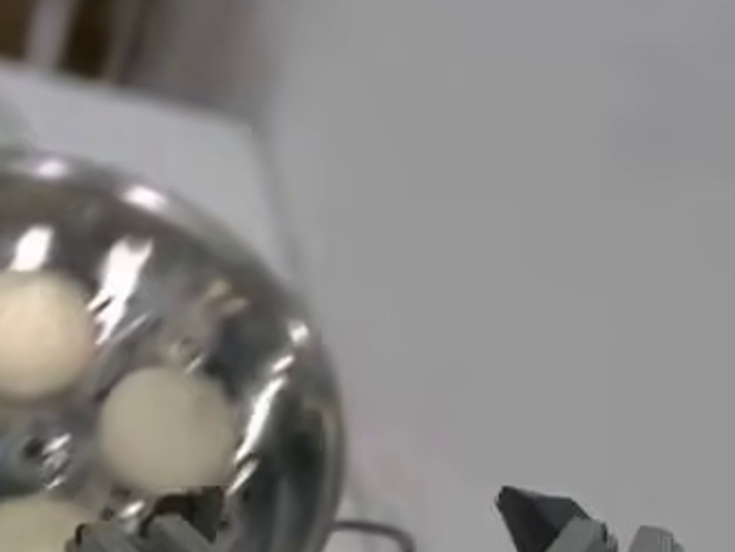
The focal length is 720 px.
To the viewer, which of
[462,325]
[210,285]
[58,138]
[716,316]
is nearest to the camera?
[716,316]

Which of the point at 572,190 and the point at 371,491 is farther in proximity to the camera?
the point at 371,491

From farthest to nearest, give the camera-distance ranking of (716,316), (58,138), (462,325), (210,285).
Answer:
1. (58,138)
2. (462,325)
3. (210,285)
4. (716,316)

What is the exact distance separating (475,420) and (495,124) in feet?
0.74

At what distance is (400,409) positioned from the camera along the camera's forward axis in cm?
62.2

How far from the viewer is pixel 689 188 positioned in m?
0.41

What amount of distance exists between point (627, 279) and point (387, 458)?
11.07 inches

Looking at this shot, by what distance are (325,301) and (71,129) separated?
30.0cm

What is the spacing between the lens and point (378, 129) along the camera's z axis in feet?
2.33

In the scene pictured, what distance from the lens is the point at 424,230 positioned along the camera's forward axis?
0.63 meters

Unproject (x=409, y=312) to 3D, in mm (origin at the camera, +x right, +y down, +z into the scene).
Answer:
(35, 33, 635)

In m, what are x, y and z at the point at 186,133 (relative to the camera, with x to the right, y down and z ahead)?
(-0.195, -0.151, 0.778)

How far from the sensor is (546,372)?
1.591 ft

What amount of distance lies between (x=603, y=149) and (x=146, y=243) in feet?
0.97

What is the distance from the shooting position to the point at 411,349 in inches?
24.47

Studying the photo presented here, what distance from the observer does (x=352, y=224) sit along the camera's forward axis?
28.71 inches

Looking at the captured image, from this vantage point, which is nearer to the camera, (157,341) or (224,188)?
(157,341)

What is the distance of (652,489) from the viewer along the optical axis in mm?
397

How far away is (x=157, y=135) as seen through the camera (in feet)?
2.48

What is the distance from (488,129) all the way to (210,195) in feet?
0.99

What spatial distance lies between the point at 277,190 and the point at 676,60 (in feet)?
1.49

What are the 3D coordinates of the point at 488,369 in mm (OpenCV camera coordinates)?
(89, 70, 537)
